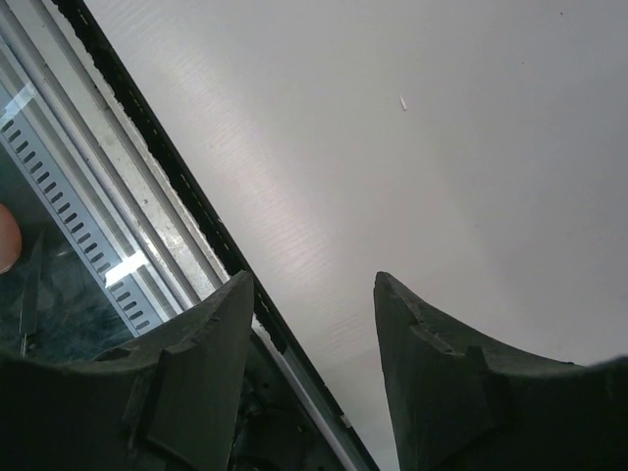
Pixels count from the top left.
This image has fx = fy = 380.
Operator: Pixel (450, 74) closer than pixel (282, 185)? Reply YES or NO.
Robot: YES
Operator: Pixel (404, 297) closer than pixel (427, 169)? Reply YES or NO.
Robot: YES
Operator: Pixel (70, 294) closer than pixel (416, 148)? Reply YES or NO.
Robot: NO
